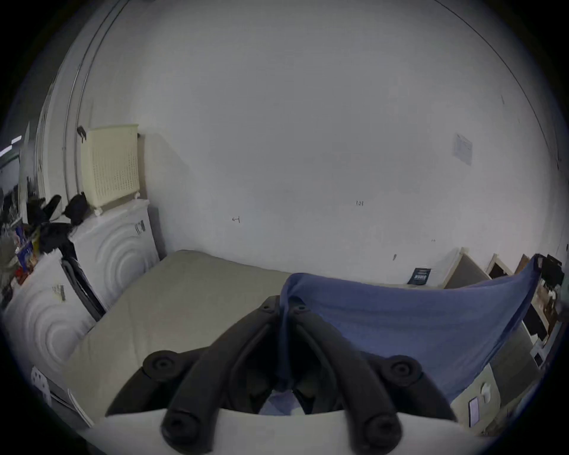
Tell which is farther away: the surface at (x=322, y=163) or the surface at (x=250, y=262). The farther one is the surface at (x=250, y=262).
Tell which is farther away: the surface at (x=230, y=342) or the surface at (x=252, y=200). The farther one is the surface at (x=252, y=200).
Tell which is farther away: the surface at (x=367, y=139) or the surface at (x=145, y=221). The farther one is the surface at (x=145, y=221).
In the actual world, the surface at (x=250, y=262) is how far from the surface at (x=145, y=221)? Looks like 73.3 cm.
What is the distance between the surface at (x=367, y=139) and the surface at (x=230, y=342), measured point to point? roughly 87.5 cm
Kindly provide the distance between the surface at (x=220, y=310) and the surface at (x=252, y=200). Around 55.9 cm, point to point.
